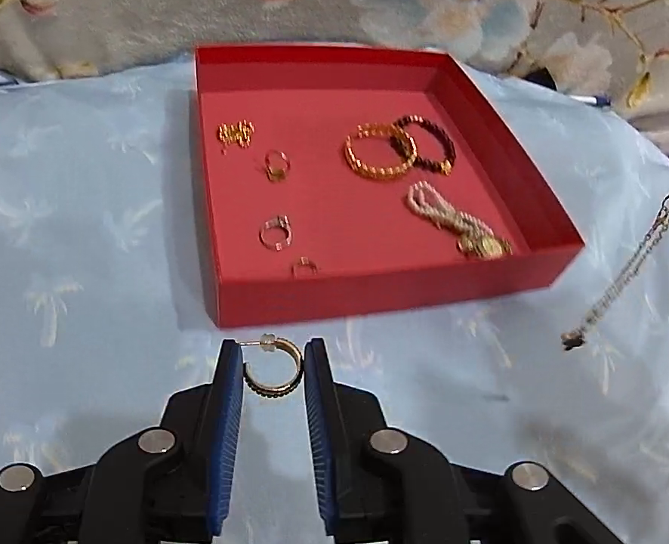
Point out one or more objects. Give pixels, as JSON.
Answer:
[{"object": "gold hoop earring", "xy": [269, 368]}, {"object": "pearl strand", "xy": [452, 221]}, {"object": "chain", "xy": [663, 210]}]

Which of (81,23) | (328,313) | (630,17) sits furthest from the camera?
(630,17)

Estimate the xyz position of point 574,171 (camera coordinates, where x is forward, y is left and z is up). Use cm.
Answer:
(41.6, -24.4, 9.3)

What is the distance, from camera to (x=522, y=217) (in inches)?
13.48

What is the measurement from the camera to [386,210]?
33.2 centimetres

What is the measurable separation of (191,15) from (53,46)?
0.154m

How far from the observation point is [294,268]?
28.5cm

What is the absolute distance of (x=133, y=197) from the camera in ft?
0.990

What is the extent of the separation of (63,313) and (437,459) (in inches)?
9.08

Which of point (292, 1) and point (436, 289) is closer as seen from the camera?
point (436, 289)

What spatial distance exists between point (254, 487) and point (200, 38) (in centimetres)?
42.6

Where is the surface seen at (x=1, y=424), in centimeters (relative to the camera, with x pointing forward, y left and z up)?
(17.8, 16.0, -8.0)

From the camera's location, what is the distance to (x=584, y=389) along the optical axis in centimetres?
26.1

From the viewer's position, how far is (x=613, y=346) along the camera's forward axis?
0.290 m

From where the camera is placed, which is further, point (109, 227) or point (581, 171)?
point (581, 171)

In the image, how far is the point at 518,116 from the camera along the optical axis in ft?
1.463

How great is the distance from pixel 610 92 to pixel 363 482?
68.3 centimetres

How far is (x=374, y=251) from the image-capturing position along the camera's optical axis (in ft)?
1.009
